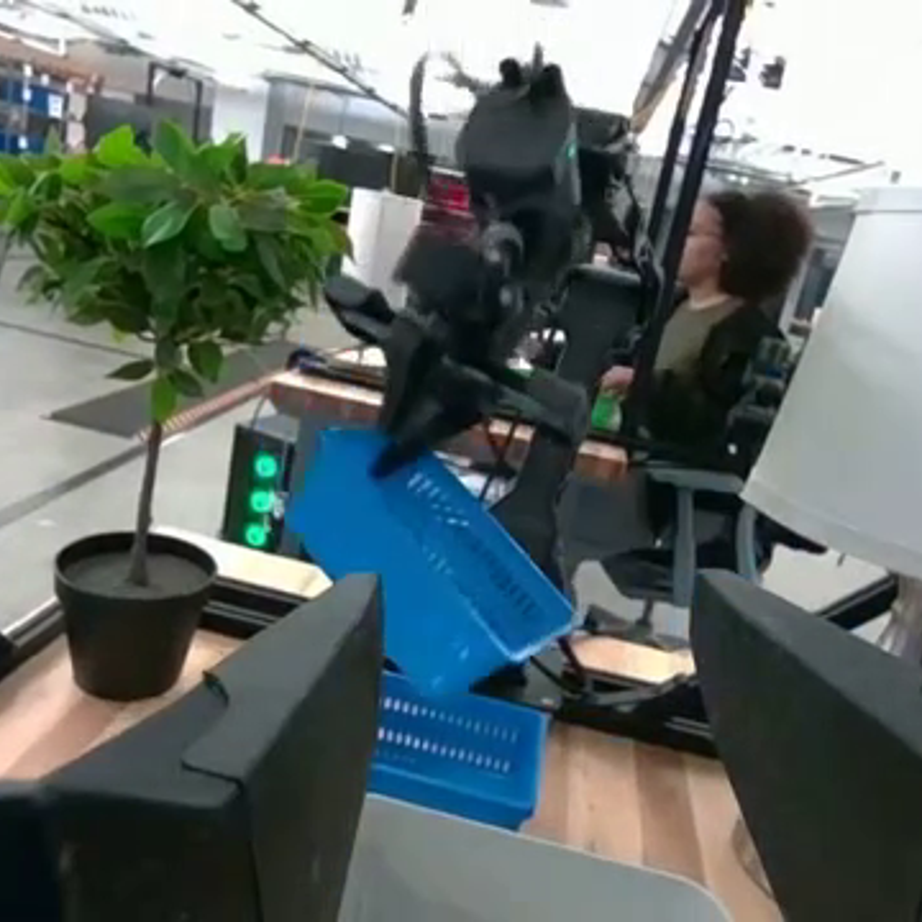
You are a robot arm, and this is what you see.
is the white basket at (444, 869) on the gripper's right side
No.

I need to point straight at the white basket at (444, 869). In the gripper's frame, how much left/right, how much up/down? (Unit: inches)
You'd move 1.0 in to the left and 10.8 in down.

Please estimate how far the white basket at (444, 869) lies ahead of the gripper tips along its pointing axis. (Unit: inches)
Around 8.8 in to go.

